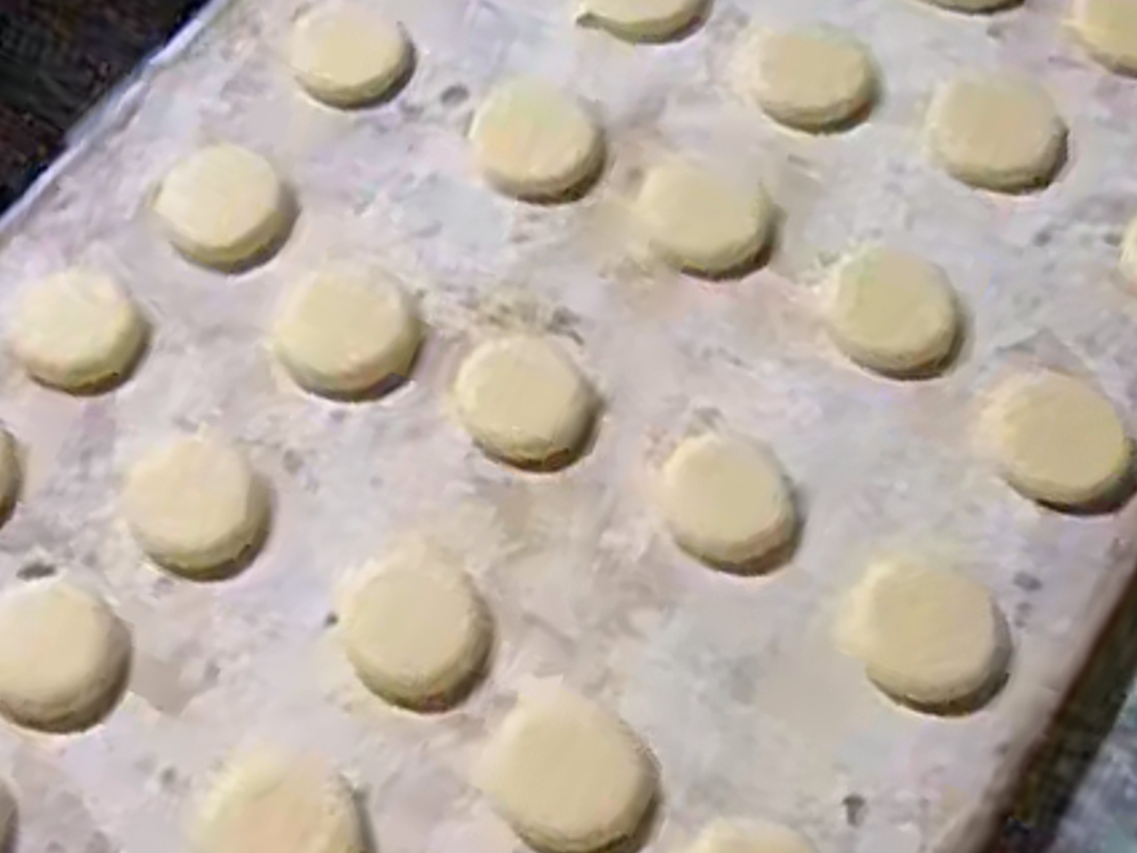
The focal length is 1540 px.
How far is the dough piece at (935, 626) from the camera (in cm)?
50.7
